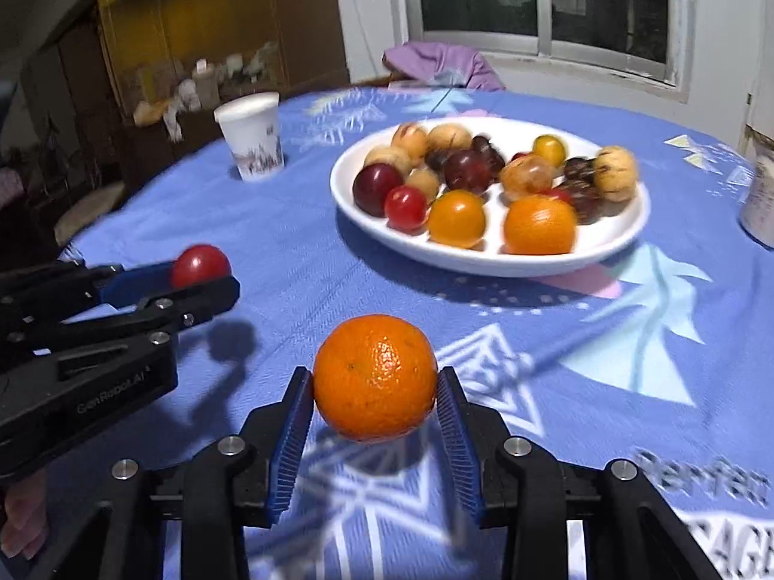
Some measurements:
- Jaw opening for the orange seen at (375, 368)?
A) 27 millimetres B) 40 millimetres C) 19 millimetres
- B)
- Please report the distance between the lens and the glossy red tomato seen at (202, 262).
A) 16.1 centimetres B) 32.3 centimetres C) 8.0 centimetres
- A)
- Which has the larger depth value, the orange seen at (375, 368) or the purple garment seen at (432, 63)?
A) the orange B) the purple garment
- B)
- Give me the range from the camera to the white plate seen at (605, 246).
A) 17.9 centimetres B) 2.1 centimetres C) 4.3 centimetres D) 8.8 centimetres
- A)
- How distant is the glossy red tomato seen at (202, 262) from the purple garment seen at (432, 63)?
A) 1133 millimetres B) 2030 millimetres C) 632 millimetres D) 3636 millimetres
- A)
